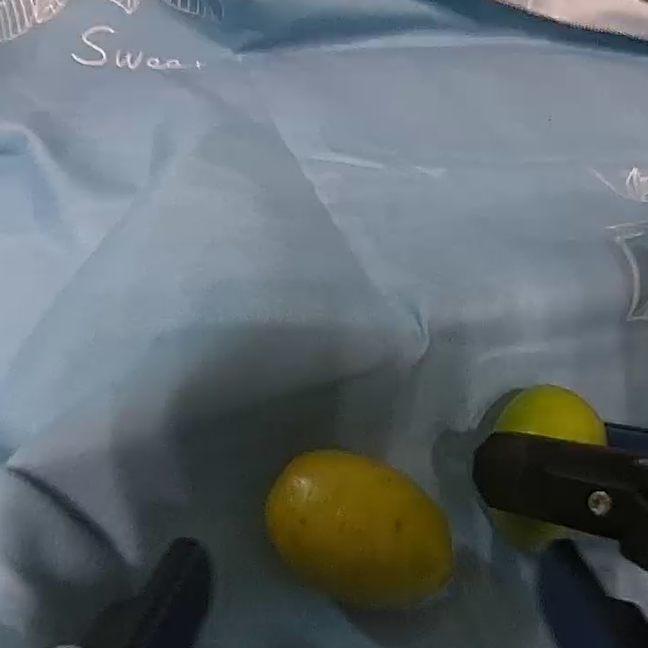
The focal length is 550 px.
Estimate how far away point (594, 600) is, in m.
0.09
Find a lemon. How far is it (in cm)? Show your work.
Position in the image: (348, 522)
Opposite edges: (273, 486), (448, 577)
Apparent size = √((448 - 273)² + (577 - 486)²) = 197 px
Real size ≈ 4.5 cm
Depth = focal length · real size / apparent size = 550 · 4.5 / 197 = 12.6 cm
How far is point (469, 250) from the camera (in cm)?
17.9
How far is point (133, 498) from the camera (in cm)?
12.4
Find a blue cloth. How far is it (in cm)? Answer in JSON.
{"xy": [239, 199], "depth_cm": 16.0}
